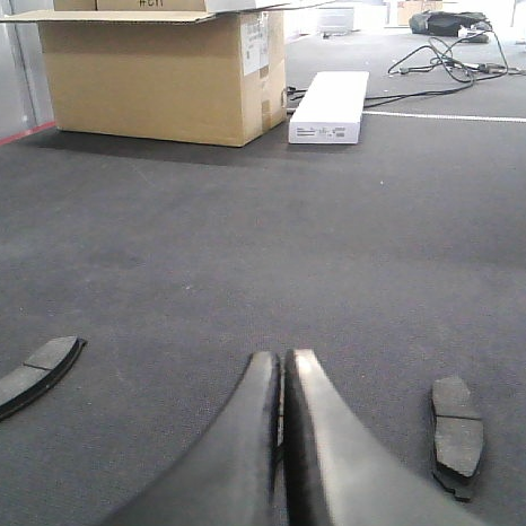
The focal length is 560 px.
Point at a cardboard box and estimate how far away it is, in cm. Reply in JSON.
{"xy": [180, 76], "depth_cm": 108.1}
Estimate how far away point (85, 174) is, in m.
0.99
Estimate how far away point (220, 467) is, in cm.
8.1
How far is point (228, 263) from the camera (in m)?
0.67
